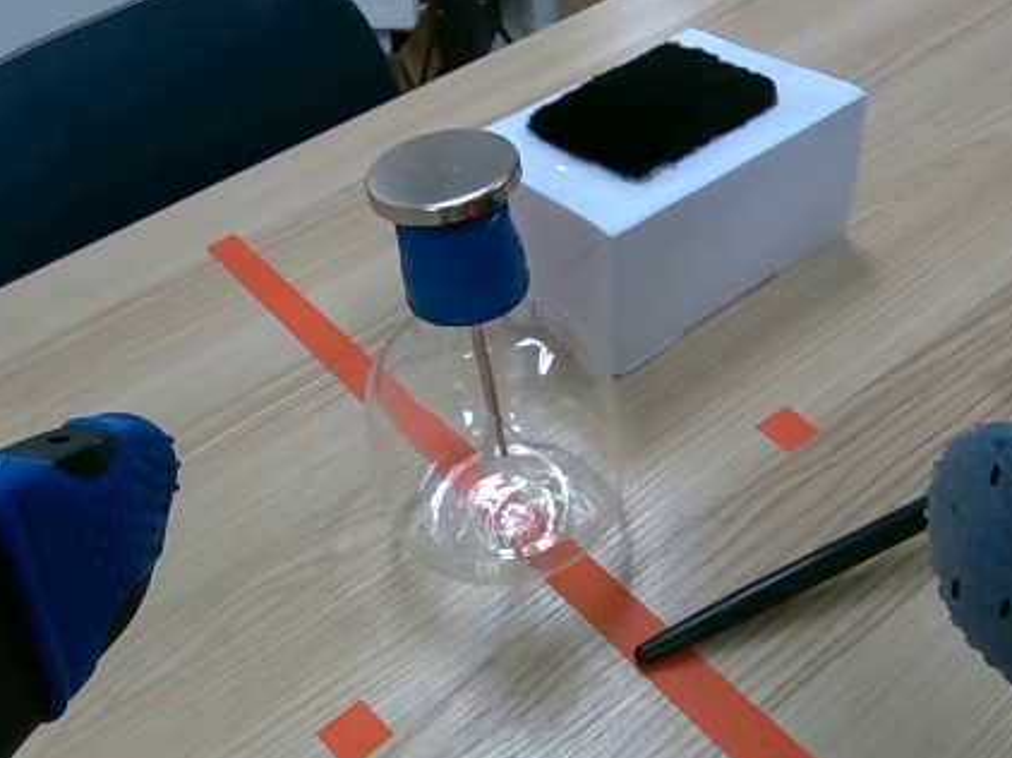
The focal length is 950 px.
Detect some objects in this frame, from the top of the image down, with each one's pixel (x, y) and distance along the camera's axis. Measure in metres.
1. cardboard box: [416, 61]; 2.221 m
2. black fuzzy pad: [655, 109]; 0.424 m
3. white foam box: [636, 265]; 0.395 m
4. clear glass bottle: [492, 420]; 0.317 m

